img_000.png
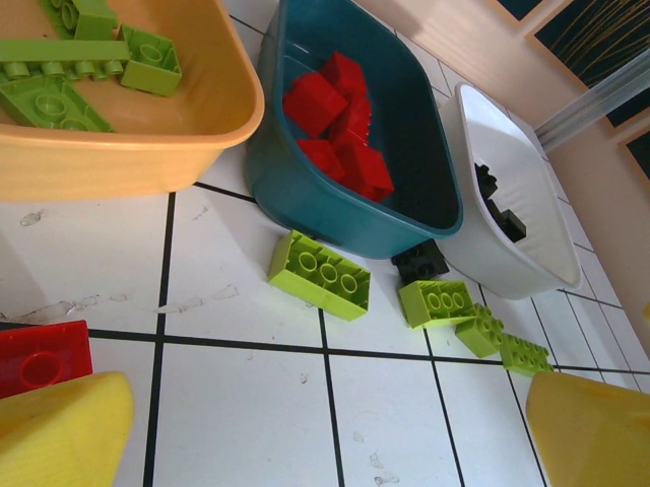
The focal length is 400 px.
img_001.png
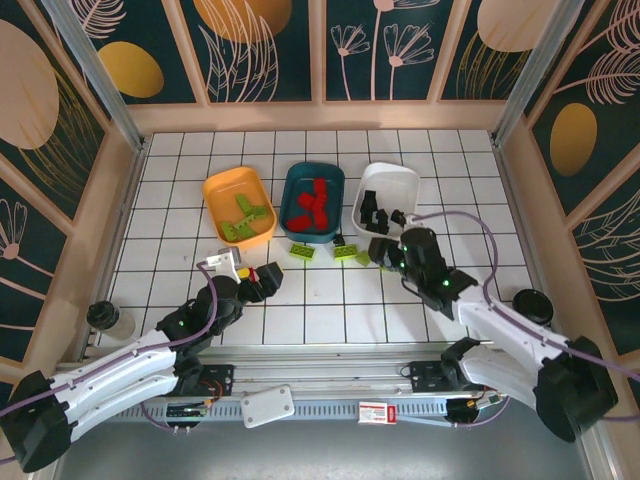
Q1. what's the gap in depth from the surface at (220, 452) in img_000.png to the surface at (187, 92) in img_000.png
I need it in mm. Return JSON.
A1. {"result_mm": 77}

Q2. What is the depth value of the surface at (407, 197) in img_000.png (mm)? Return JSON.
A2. {"result_mm": 348}

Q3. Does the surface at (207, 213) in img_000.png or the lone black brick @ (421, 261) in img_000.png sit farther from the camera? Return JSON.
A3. {"result": "lone black brick @ (421, 261) in img_000.png"}

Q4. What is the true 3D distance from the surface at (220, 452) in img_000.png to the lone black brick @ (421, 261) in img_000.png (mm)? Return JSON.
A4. {"result_mm": 196}

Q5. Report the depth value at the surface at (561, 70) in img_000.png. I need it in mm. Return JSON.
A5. {"result_mm": 717}

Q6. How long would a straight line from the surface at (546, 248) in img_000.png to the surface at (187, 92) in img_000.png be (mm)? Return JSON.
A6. {"result_mm": 388}

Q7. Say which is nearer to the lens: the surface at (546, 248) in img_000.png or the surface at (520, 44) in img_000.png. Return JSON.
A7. {"result": "surface at (546, 248) in img_000.png"}

